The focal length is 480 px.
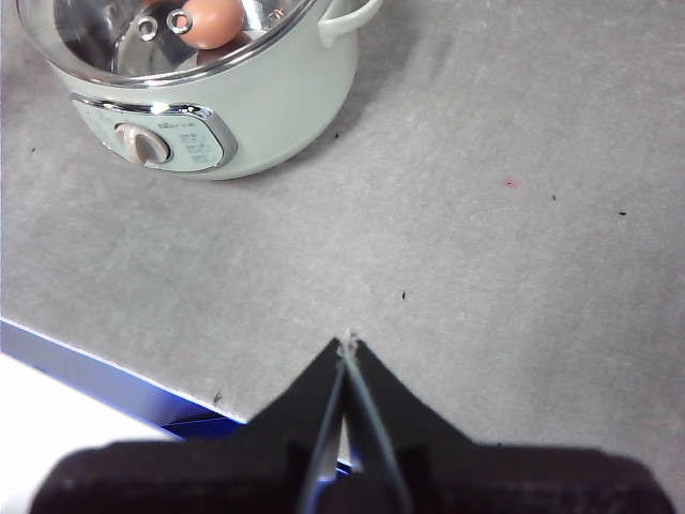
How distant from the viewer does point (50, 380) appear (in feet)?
1.289

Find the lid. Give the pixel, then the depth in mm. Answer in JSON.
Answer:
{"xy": [162, 36], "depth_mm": 419}

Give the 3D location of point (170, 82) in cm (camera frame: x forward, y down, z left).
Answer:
(31.2, -11.1, 11.6)

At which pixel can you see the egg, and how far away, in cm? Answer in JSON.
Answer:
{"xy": [212, 19], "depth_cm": 38.1}

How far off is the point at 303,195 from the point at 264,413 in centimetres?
34.4

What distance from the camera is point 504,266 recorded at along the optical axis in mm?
377

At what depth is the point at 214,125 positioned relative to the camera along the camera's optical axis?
341 mm

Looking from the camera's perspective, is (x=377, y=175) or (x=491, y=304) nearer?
(x=491, y=304)

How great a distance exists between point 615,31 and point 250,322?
425mm

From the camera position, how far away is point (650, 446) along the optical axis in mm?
319

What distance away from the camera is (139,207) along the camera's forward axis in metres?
0.433

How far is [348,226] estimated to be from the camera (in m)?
0.405

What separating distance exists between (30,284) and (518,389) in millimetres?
404

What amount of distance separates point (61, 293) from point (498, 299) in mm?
357

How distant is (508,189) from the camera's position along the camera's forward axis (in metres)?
0.402

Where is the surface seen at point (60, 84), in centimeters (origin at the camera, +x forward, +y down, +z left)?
(49.8, -17.6, 29.9)

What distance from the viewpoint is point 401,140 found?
431mm

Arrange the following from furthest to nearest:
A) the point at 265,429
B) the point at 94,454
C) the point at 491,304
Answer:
the point at 491,304, the point at 265,429, the point at 94,454

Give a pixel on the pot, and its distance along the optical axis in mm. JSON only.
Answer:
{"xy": [269, 107], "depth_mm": 354}

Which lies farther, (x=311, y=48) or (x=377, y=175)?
(x=377, y=175)
